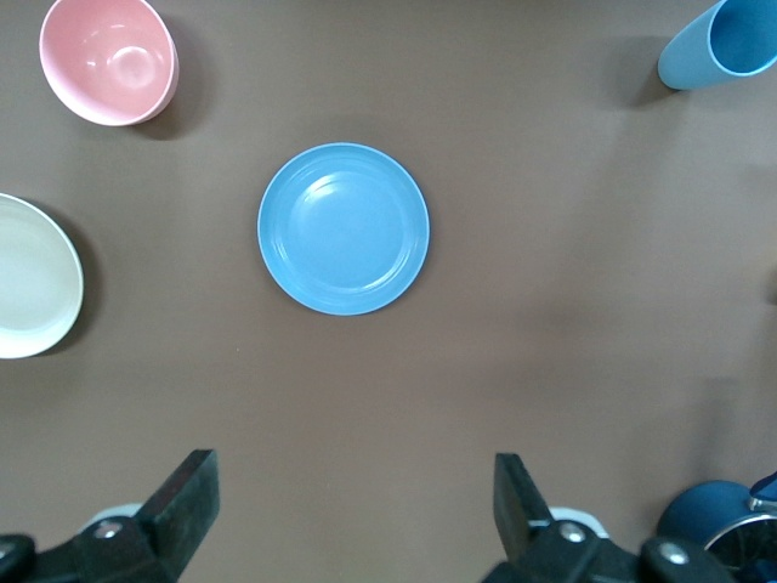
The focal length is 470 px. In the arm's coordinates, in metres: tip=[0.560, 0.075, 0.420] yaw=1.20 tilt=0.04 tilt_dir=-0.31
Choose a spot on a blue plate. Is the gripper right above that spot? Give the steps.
Blue plate: at (342, 230)
Where the gripper would land: (378, 290)
Offset right in the image ≈ -0.042 m
Offset up in the image ≈ 0.072 m
Image right, in the arm's axes = (cos(yaw), sin(yaw)) = (cos(1.20), sin(1.20)) = (0.362, 0.932)
Image up, in the arm's axes = (-sin(yaw), cos(yaw)) = (-0.932, 0.362)
Move = offset right · image right + offset up · image up = -0.042 · (0.362, 0.932) + 0.072 · (-0.932, 0.362) = (-0.082, -0.013) m
New position = tip + move = (0.560, 0.075) + (-0.082, -0.013) = (0.478, 0.062) m
Distance to move = √((-0.082)² + (-0.013)²) = 0.083 m
Lined up (within 0.02 m)? 0.083 ≥ 0.02, so no
